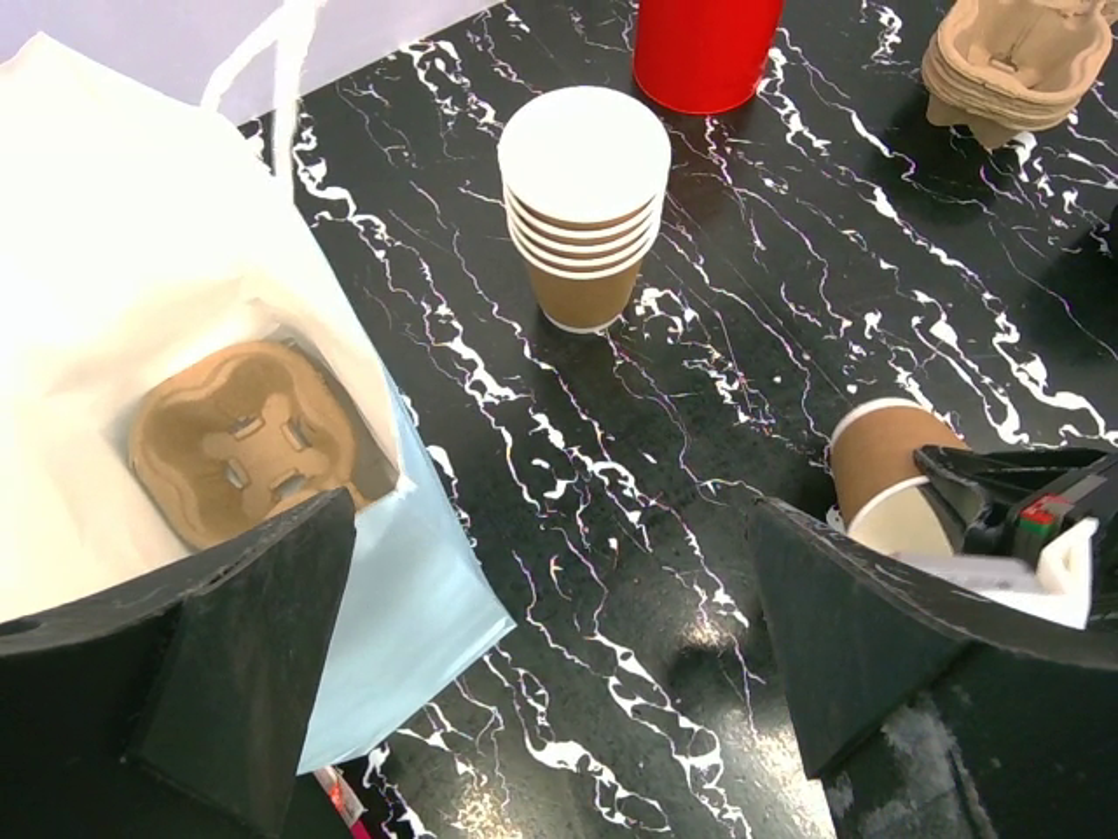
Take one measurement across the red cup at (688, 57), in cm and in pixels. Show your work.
True size ~ 9.9 cm
Endpoints: (634, 57), (766, 57)
Size in the image = 766 - 634 = 132 px
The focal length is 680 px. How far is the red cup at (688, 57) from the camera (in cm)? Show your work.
Distance from the camera = focal length * true size / size in the image = 680 * 9.9 / 132 = 51.0 cm
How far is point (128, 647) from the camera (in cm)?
7.1
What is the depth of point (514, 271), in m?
0.488
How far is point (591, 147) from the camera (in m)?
0.350
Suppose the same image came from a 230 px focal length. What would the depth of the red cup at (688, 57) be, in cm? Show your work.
Distance from the camera = focal length * true size / size in the image = 230 * 9.9 / 132 = 17.2 cm
